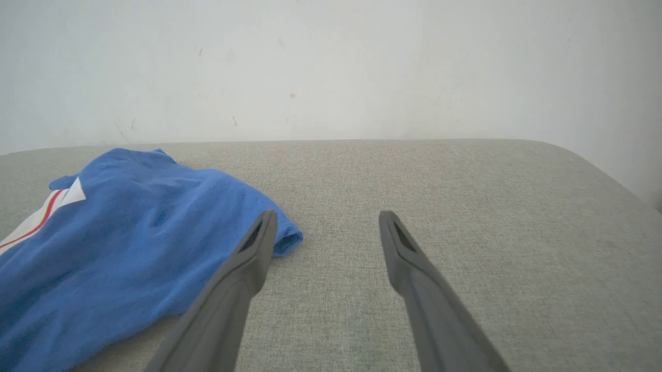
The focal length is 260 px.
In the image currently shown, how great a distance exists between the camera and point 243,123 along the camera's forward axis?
527mm

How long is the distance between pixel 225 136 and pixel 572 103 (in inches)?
27.05

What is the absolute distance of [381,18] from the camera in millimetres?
398

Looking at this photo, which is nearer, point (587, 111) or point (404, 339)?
point (404, 339)

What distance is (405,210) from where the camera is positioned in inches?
9.77

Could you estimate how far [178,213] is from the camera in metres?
0.191

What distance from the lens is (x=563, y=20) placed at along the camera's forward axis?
37.9 cm

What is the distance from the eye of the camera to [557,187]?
0.282 metres

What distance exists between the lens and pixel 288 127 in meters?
0.526

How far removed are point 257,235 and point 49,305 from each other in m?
0.144

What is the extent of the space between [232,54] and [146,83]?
0.192 meters

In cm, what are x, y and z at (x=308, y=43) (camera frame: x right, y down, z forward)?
(-3.3, -24.1, 42.6)

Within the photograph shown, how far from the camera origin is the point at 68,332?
0.429 ft

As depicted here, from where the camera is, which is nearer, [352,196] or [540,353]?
[540,353]

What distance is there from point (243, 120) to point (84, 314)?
43.9 cm

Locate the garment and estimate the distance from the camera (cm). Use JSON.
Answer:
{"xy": [130, 228], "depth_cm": 17.1}

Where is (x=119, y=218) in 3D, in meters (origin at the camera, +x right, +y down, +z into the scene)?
(-0.140, 0.022, 0.169)
